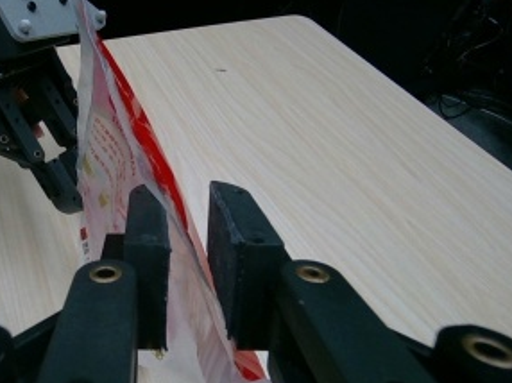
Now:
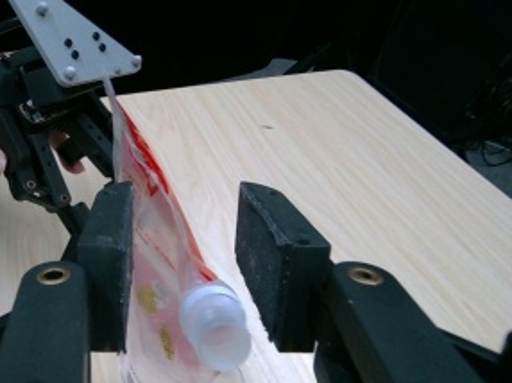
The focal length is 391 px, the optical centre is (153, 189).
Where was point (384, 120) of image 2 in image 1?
[336, 61]
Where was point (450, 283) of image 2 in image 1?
[396, 205]
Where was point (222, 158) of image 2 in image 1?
[176, 101]
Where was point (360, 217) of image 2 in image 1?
[312, 150]
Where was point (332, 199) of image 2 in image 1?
[284, 135]
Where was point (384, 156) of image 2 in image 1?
[336, 94]
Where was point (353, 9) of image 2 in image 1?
out of view
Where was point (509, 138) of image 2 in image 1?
[464, 92]
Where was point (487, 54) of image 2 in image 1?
[442, 6]
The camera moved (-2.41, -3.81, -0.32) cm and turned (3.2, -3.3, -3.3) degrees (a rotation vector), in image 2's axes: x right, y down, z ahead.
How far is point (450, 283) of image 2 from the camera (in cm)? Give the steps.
Match in image 1: (396, 205)
Lens distortion: small
With the camera's turn undone = (396, 205) rotated by (-3.2, 3.3, 3.3) degrees = (428, 243)
Disparity in y = 243 − 283 = -40 px
Pixels from centre = 243 − 189 = 54 px
Depth = (focal length × move down − pixels from centre × move ahead) ÷ disparity = (391 × (-3.81) − 54 × (-0.32)) ÷ (-40) = (-1489.71 − (-17.28)) ÷ (-40) = -1472.43 ÷ (-40) = 36.8 cm
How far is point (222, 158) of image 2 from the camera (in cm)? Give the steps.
Match in image 1: (176, 101)
Lens distortion: small
With the camera's turn undone = (176, 101) rotated by (-3.2, 3.3, 3.3) degrees = (203, 125)
Disparity in y = 125 − 158 = -33 px
Pixels from centre = 125 − 189 = -64 px
Depth = (focal length × move down − pixels from centre × move ahead) ÷ disparity = (391 × (-3.81) − (-64) × (-0.32)) ÷ (-33) = (-1489.71 − 20.48) ÷ (-33) = -1510.19 ÷ (-33) = 45.8 cm
